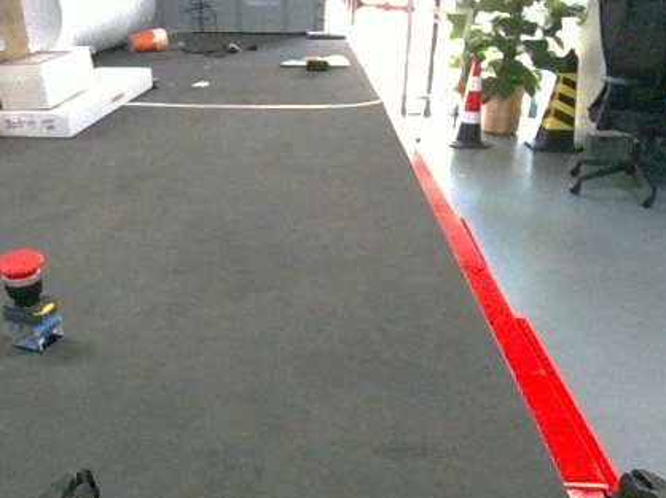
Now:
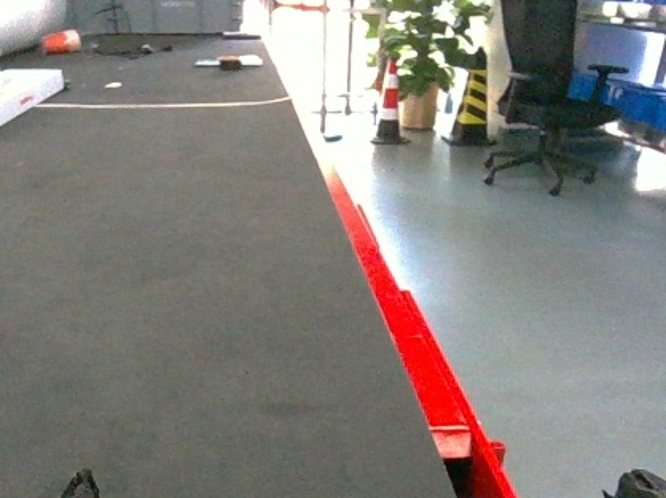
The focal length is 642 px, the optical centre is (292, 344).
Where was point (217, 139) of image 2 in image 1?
[308, 143]
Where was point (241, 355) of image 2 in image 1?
[347, 383]
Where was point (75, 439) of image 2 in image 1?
[175, 470]
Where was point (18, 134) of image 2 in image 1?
[109, 133]
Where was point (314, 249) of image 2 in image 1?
[417, 266]
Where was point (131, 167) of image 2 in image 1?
[222, 171]
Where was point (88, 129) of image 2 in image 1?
[177, 129]
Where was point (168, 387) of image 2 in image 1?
[270, 416]
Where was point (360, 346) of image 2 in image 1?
[477, 380]
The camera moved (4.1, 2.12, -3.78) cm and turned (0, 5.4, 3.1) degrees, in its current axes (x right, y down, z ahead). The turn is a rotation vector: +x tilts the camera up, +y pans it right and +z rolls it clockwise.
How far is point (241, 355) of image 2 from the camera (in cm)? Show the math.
In image 1: (347, 383)
Lens distortion: small
Corrected for the turn = (347, 383) rotated by (0, -5.4, -3.1) degrees = (288, 381)
Parallax in x = 288 − 241 = 47 px
Pixels from centre = 288 − 292 = -4 px
Depth = (focal length × move right − pixels from centre × move ahead) / parallax = (642 × 4.1 − (-4) × (-3.78)) / 47 = (2632.2 − 15.12) / 47 = 2617.08 / 47 = 55.7 cm
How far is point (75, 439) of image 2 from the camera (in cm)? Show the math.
In image 1: (175, 470)
Lens distortion: small
Corrected for the turn = (175, 470) rotated by (0, -5.4, -3.1) degrees = (118, 481)
Parallax in x = 118 − 75 = 43 px
Pixels from centre = 118 − 292 = -174 px
Depth = (focal length × move right − pixels from centre × move ahead) / parallax = (642 × 4.1 − (-174) × (-3.78)) / 43 = (2632.2 − 657.72) / 43 = 1974.48 / 43 = 45.9 cm
